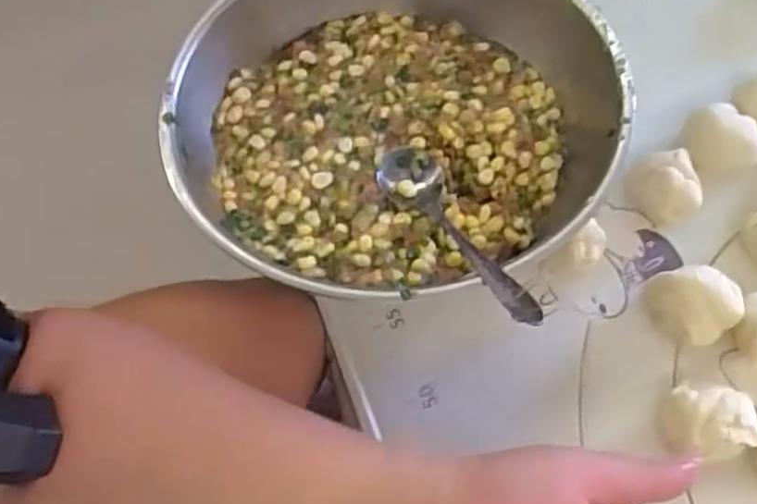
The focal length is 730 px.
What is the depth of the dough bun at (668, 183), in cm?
45.4
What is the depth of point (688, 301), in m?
0.40
